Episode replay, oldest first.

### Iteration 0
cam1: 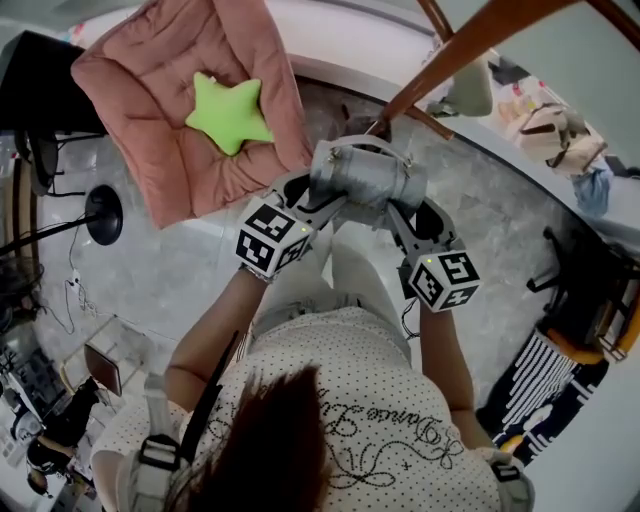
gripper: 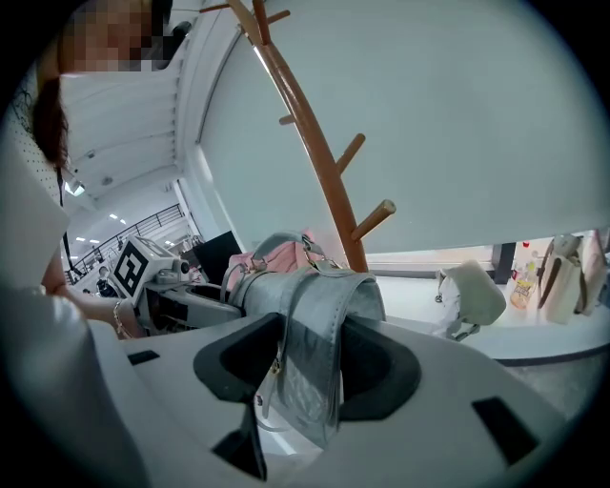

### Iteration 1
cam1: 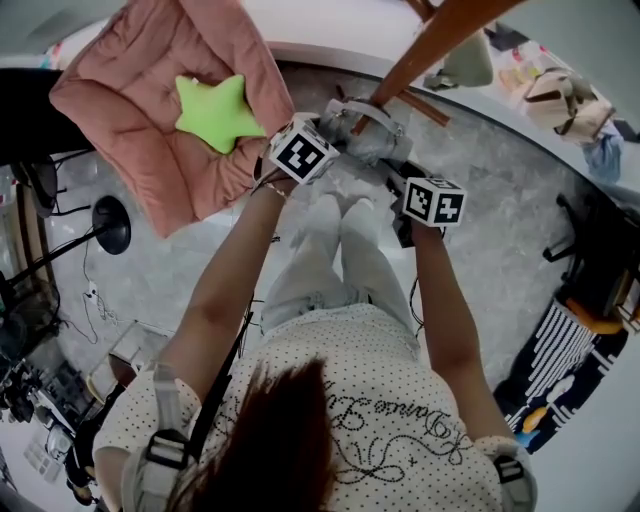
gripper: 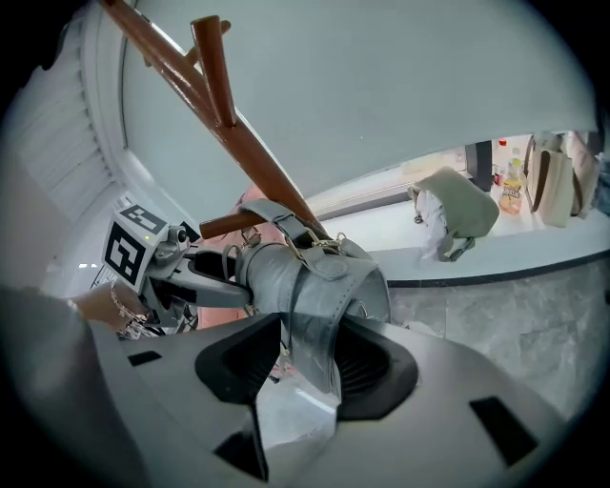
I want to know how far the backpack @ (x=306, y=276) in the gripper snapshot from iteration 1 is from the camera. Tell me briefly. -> About 10.1cm.
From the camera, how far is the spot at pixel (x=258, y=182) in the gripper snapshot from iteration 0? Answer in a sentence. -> That's 111.8cm.
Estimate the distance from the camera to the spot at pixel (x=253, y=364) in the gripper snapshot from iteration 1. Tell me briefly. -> About 6.3cm.
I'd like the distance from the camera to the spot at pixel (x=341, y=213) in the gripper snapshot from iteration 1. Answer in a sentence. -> The camera is 87.5cm from the spot at pixel (x=341, y=213) in the gripper snapshot from iteration 1.
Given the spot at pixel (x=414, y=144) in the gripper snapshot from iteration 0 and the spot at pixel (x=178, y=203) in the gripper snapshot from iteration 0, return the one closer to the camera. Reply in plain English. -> the spot at pixel (x=414, y=144) in the gripper snapshot from iteration 0
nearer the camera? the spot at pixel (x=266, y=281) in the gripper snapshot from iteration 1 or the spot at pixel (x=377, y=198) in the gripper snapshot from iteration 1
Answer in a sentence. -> The spot at pixel (x=266, y=281) in the gripper snapshot from iteration 1 is in front.
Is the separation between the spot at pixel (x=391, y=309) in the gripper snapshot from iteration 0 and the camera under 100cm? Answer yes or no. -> yes
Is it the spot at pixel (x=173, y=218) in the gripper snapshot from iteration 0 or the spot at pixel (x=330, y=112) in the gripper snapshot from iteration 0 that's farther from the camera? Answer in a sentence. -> The spot at pixel (x=173, y=218) in the gripper snapshot from iteration 0 lies farther out.
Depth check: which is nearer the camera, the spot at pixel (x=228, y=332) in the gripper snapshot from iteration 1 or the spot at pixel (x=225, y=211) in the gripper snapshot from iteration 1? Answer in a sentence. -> The spot at pixel (x=228, y=332) in the gripper snapshot from iteration 1 is closest.
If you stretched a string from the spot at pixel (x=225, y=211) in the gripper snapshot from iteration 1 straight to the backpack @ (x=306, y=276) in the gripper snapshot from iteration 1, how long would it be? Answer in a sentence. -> They're about 131.1cm apart.
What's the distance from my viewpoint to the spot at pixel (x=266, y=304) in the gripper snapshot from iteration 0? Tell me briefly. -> 12.6cm or so.
